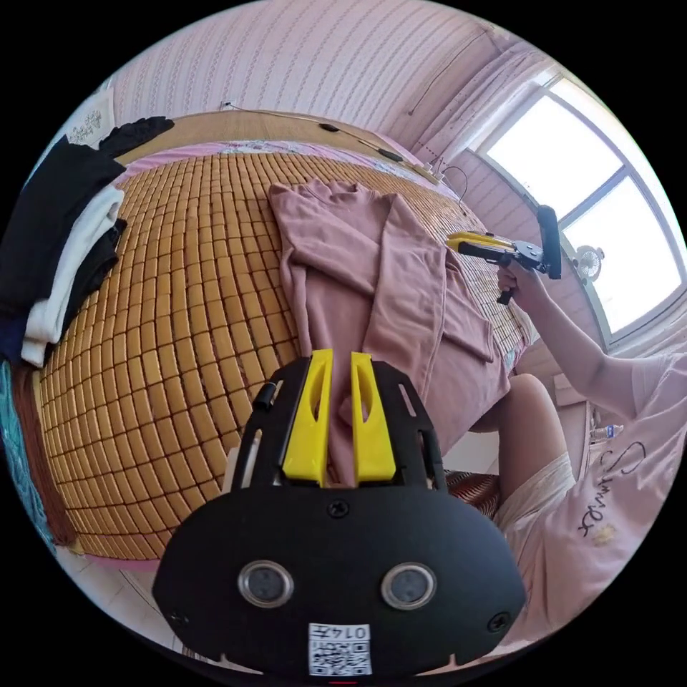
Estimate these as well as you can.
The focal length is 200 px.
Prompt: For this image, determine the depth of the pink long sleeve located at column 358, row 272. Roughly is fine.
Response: 14 in

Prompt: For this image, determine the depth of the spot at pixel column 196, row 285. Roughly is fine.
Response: 10 in

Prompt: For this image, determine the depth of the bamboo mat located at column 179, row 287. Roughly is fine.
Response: 9 in

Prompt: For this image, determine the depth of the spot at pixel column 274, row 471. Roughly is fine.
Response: 2 in

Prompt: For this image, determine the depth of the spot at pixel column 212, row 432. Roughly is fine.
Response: 8 in

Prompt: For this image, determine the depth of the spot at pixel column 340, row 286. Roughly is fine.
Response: 13 in

